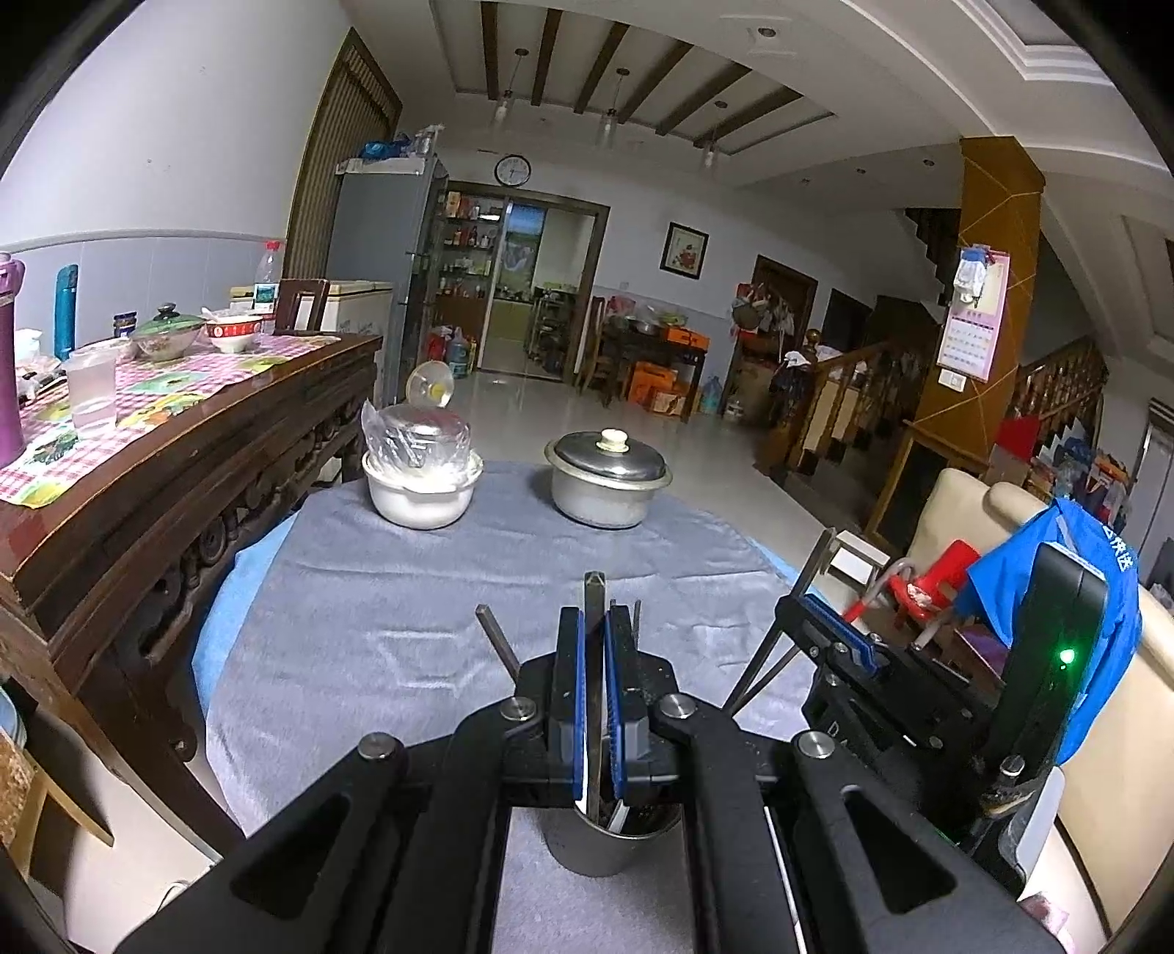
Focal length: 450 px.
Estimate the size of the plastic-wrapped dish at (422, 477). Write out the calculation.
True size ≈ 17.6 cm
Edge pixels: (420, 406), (426, 530)
Apparent size = √((426 - 420)² + (530 - 406)²) = 124 px
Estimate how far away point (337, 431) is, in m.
0.822
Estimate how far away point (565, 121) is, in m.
3.081
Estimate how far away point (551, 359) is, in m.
4.990
